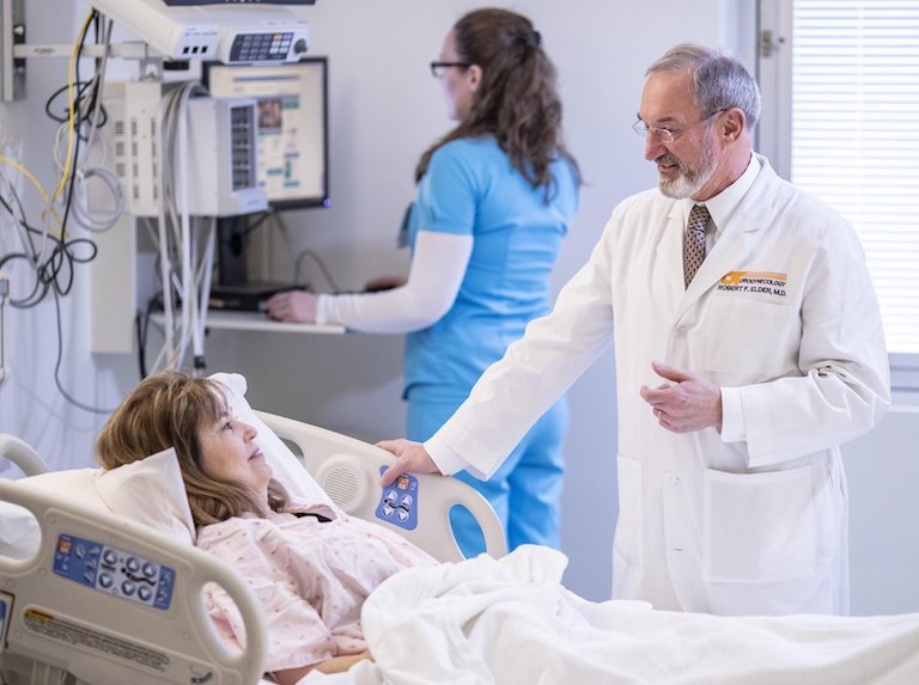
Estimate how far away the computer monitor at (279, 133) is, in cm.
473.9
